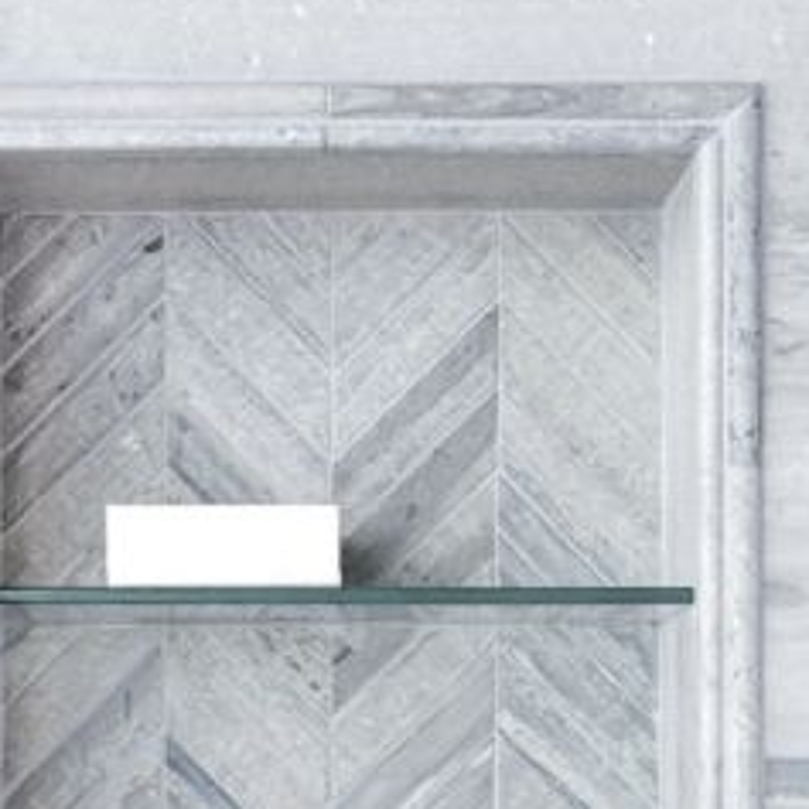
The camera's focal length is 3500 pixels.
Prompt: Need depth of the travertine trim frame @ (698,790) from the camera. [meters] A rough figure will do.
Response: ~1.5 m

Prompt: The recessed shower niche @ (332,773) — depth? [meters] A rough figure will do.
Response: ~1.6 m

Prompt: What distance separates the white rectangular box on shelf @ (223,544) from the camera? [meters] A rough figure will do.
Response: ~1.5 m

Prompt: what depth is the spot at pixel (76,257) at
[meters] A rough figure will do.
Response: ~1.6 m

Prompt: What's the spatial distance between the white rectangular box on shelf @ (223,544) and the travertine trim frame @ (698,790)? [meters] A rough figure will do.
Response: ~0.2 m

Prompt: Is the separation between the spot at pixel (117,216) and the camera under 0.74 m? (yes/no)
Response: No

